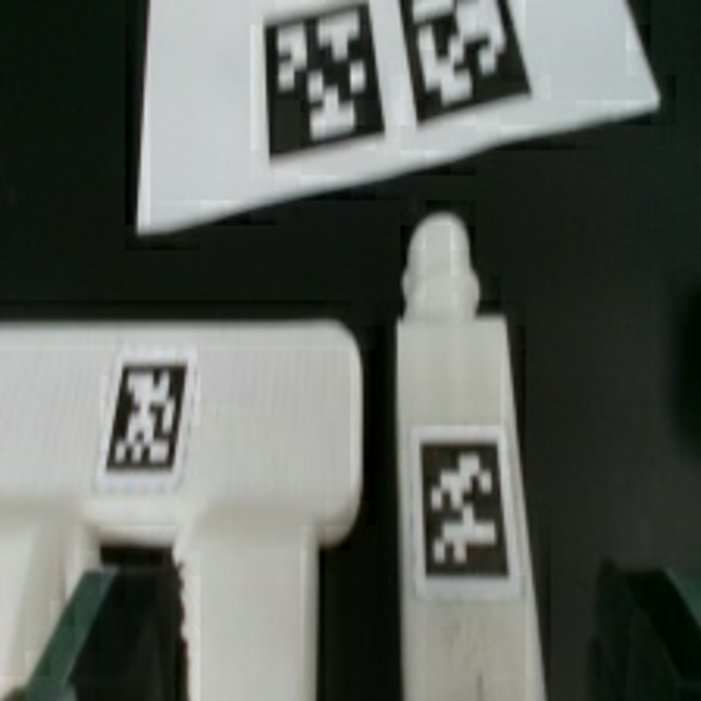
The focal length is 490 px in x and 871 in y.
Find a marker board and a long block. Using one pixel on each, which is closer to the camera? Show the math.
Marker board: at (377, 95), depth: about 20.7 cm
Long block: at (458, 439), depth: about 12.9 cm
Depths: 12.9 < 20.7
Answer: long block
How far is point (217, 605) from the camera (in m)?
0.118
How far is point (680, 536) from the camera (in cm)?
14.8
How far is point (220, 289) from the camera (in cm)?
18.3
